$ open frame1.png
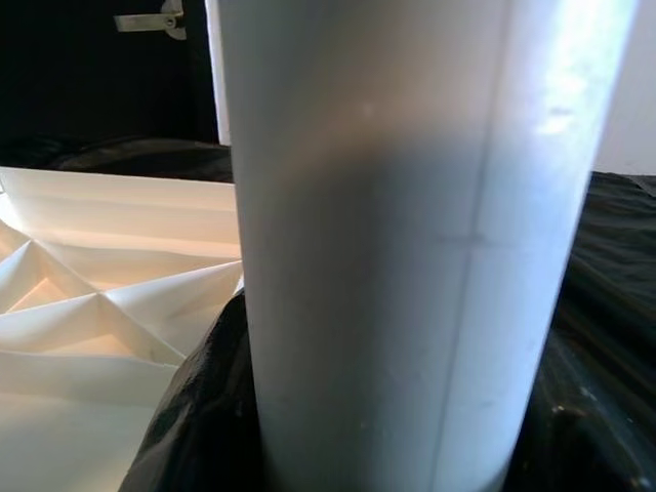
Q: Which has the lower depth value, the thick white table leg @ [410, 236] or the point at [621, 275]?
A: the thick white table leg @ [410, 236]
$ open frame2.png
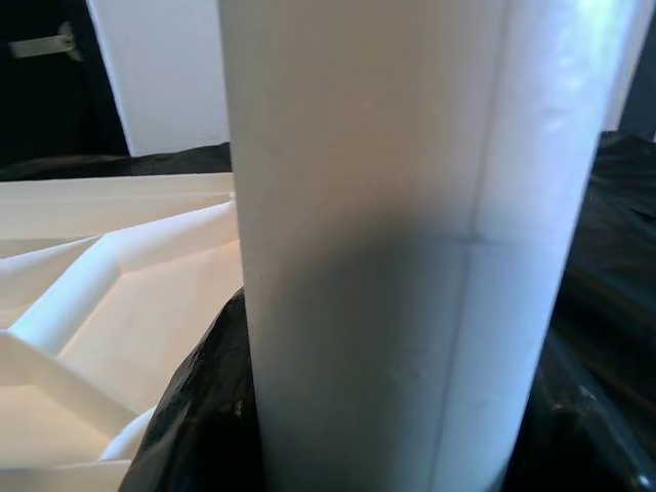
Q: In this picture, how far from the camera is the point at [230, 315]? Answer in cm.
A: 7.1 centimetres
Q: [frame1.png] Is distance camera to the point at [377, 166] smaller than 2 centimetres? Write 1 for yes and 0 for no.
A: 0
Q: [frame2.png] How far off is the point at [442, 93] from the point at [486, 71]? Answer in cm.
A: 0.5 centimetres
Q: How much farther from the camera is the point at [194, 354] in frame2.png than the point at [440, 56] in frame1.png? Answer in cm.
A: 2.3 centimetres
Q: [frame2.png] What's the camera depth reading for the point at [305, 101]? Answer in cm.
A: 5.0 centimetres
